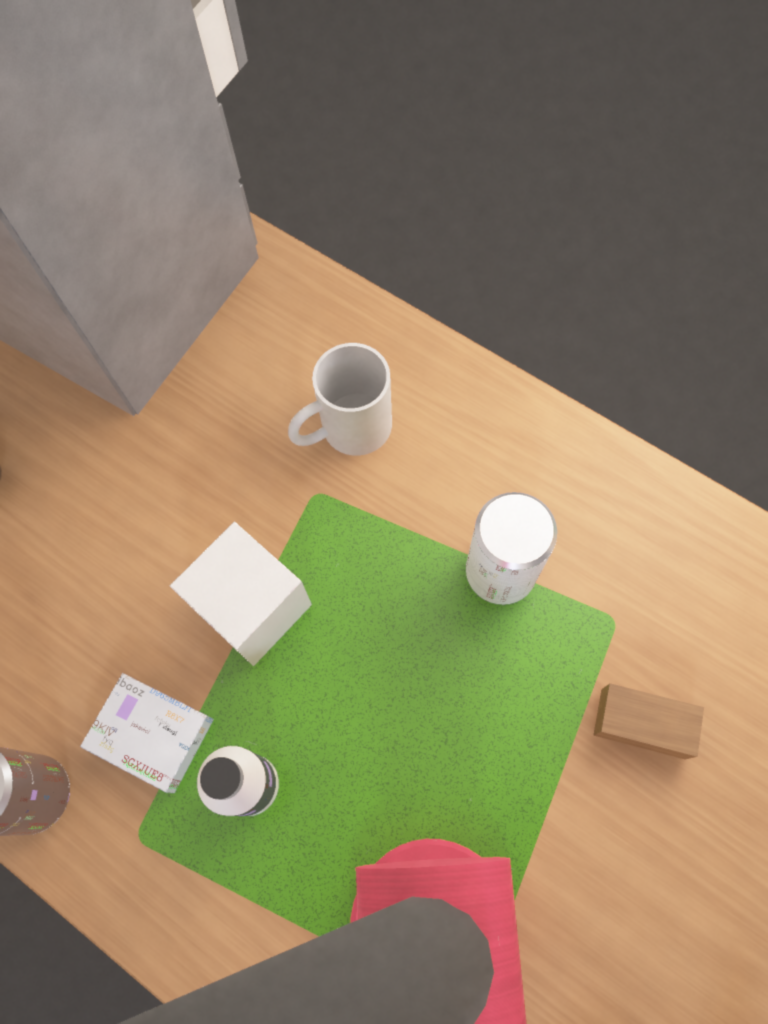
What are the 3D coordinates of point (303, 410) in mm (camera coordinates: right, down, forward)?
(-73, -91, 762)

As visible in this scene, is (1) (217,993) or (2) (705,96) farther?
(2) (705,96)

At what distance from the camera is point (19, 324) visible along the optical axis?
2.602 ft

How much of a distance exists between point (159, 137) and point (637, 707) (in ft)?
2.001

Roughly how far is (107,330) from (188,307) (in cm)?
11.9

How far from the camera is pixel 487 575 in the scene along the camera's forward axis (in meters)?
0.710

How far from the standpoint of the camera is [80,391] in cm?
86.9

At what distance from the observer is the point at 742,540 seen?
795mm

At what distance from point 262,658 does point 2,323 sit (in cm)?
41.5

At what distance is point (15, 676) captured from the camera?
30.30 inches

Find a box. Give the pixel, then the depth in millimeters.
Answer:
[243, 593], 706 millimeters

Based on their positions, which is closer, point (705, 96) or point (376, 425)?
point (376, 425)

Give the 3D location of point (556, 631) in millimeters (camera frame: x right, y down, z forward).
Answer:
(157, 109, 770)

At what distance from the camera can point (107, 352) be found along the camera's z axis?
2.489 feet

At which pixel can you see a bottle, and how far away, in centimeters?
[237, 782], 61.7 centimeters

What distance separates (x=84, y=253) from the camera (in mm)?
666

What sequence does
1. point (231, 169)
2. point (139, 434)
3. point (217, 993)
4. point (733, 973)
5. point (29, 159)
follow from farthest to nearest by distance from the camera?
point (139, 434) → point (231, 169) → point (733, 973) → point (29, 159) → point (217, 993)

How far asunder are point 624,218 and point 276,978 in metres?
1.685

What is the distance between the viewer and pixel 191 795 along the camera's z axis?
2.393 feet
